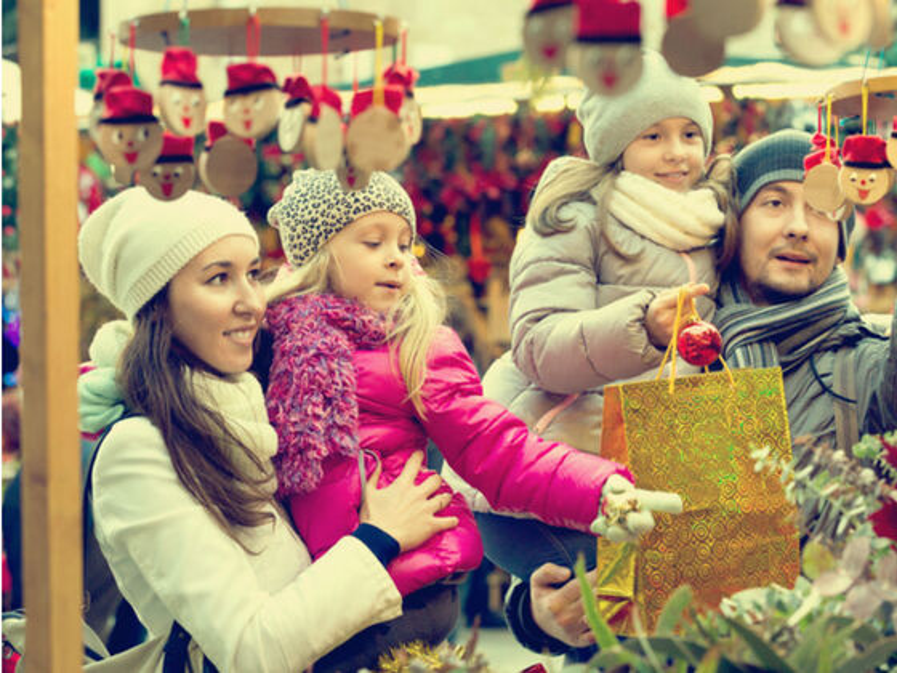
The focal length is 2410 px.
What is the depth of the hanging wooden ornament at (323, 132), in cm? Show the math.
Edge pixels: (324, 84), (323, 170)
Actual size ~ 9.9 cm
Size in pixels = sqrt((324 - 323)**2 + (170 - 84)**2) = 86 px
Depth = focal length * actual size / size in pixels = 2410 * 9.9 / 86 = 277.4 cm
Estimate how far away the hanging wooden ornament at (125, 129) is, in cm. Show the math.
Edge pixels: (128, 85), (128, 184)
Actual size ~ 11.4 cm
Size in pixels = 184 - 85 = 99 px
Depth = focal length * actual size / size in pixels = 2410 * 11.4 / 99 = 277.5 cm
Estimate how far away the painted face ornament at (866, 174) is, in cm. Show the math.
Edge pixels: (866, 134), (866, 206)
Actual size ~ 9.0 cm
Size in pixels = 206 - 134 = 72 px
Depth = focal length * actual size / size in pixels = 2410 * 9.0 / 72 = 301.2 cm
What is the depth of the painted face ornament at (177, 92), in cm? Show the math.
Edge pixels: (181, 46), (180, 135)
Actual size ~ 10.2 cm
Size in pixels = sqrt((181 - 180)**2 + (135 - 46)**2) = 89 px
Depth = focal length * actual size / size in pixels = 2410 * 10.2 / 89 = 276.2 cm
